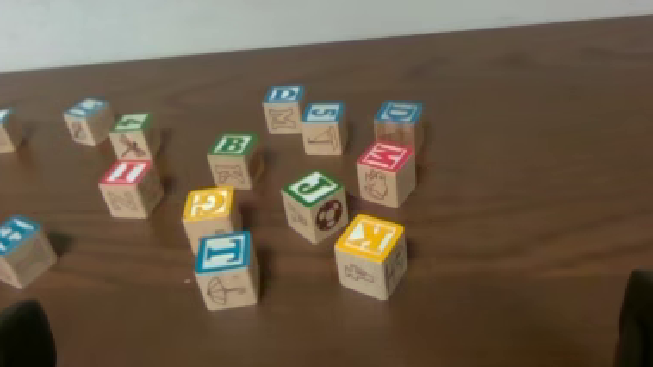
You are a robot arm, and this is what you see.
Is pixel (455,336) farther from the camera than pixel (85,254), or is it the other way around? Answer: Pixel (85,254) sits farther back.
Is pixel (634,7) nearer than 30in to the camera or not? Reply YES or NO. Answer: YES
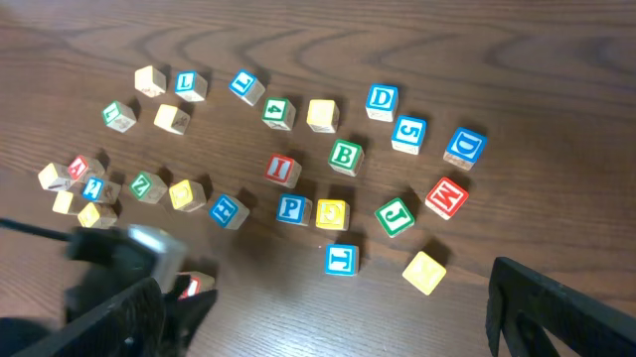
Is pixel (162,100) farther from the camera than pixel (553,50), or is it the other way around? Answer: Pixel (162,100) sits farther back.
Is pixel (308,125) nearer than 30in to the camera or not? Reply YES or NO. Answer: YES
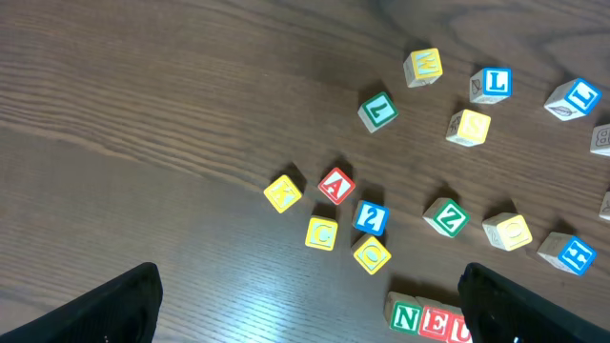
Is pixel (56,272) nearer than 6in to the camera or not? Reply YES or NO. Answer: NO
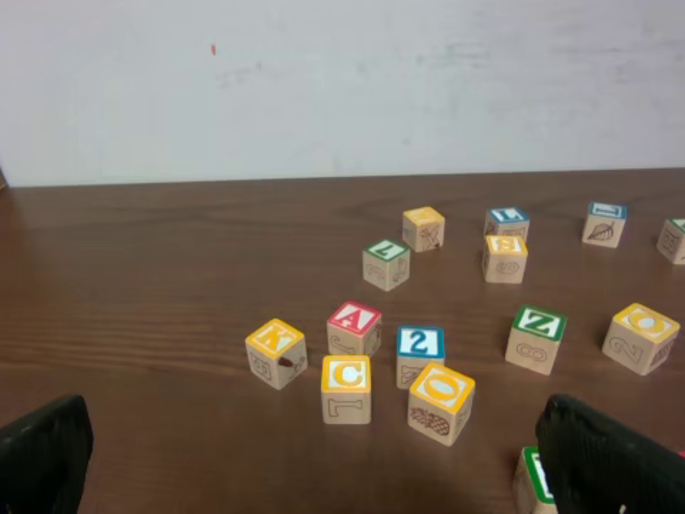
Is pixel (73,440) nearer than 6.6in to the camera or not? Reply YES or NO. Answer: YES
